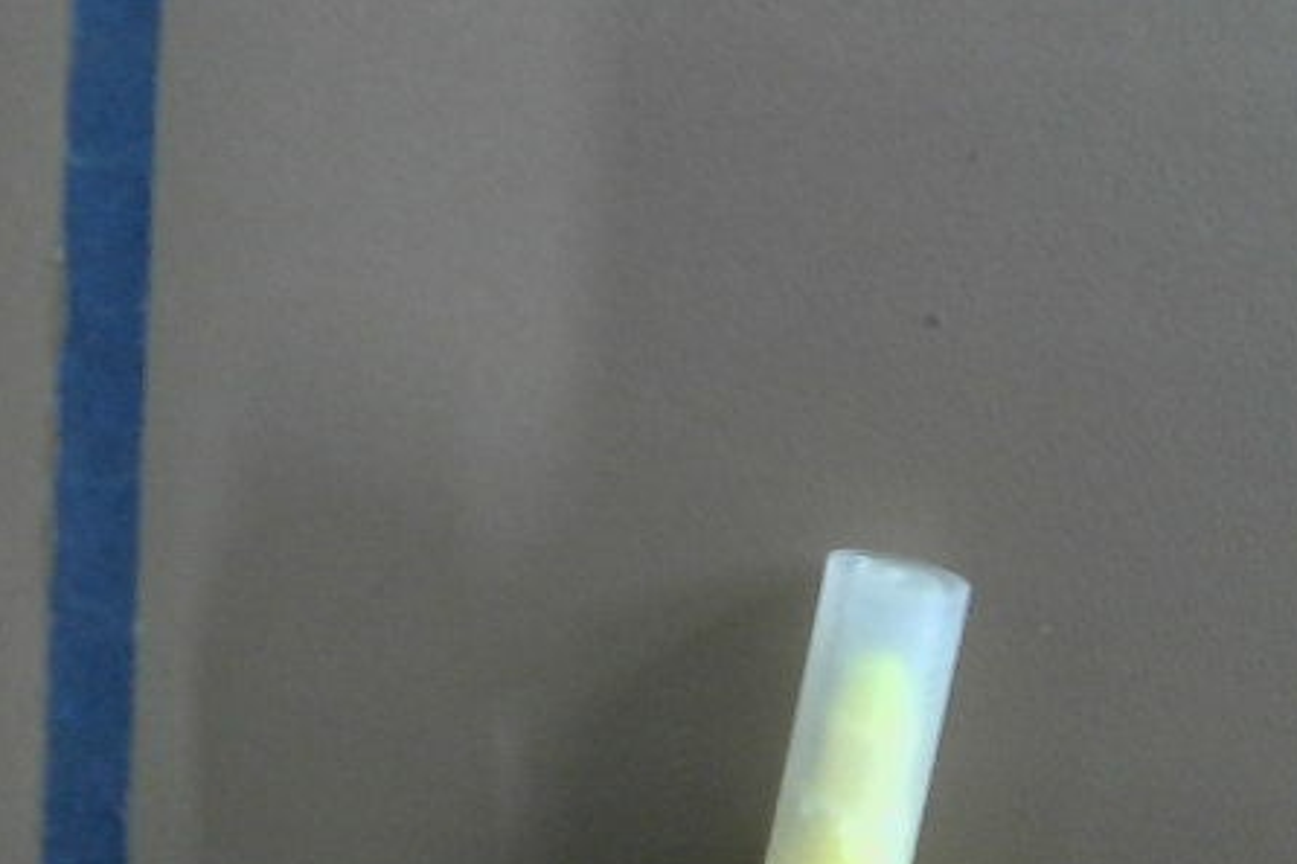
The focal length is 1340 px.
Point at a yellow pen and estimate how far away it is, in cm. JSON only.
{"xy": [856, 807], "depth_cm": 14.1}
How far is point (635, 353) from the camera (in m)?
0.15
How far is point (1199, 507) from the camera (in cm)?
15.4
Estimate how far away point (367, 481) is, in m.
0.15
